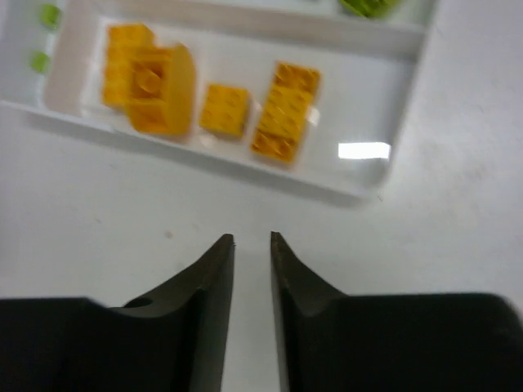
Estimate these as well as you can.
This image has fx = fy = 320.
Input: how far is the yellow lego at pixel (225,109) off the gripper centerline, left or right? Report lengths in centimetres.
Output: left 1.9
Input: Which one is closer to the fingertips here, the white tray at pixel (365,59) or the small lime green lego at pixel (50,12)?
Output: white tray
Input: Compute the distance along the gripper's forward axis from the finger tips to the yellow lego at pixel (225,109). Report lengths in centimetres. Number only.
Output: 10.5
